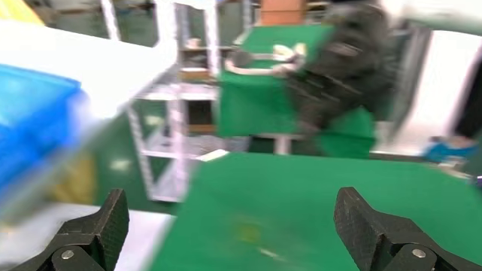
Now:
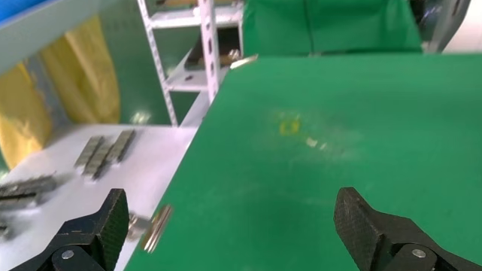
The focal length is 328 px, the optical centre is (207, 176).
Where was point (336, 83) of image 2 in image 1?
[295, 187]
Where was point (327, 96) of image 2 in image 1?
[286, 202]
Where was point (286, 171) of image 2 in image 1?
out of view
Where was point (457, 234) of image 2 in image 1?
out of view
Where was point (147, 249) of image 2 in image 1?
out of view
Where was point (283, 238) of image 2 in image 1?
out of view
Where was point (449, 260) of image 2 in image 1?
on the gripper
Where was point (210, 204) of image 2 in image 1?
out of view
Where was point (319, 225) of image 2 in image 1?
out of view
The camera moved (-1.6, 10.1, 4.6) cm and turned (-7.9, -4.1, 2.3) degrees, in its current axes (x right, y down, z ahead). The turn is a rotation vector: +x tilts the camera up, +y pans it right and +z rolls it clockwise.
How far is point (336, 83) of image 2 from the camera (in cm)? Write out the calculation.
Match in image 1: (295, 187)
Lens distortion: small
Without the rotation = (295, 187) rotated by (7.9, 4.1, -2.3) degrees = (321, 137)
Shift in y = 137 - 83 = 54 px
Pixels from centre = 137 - 176 = -39 px
Depth = (focal length × move down - pixels from centre × move ahead) / shift = (328 × 10.1 - (-39) × 4.6) / 54 = (3312.8 - (-179.4)) / 54 = 3492.2 / 54 = 64.7 cm
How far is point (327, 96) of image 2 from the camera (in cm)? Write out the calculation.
Match in image 1: (286, 202)
Lens distortion: small
Without the rotation = (286, 202) rotated by (7.9, 4.1, -2.3) degrees = (311, 153)
Shift in y = 153 - 96 = 57 px
Pixels from centre = 153 - 176 = -23 px
Depth = (focal length × move down - pixels from centre × move ahead) / shift = (328 × 10.1 - (-23) × 4.6) / 57 = (3312.8 - (-105.8)) / 57 = 3418.6 / 57 = 60.0 cm
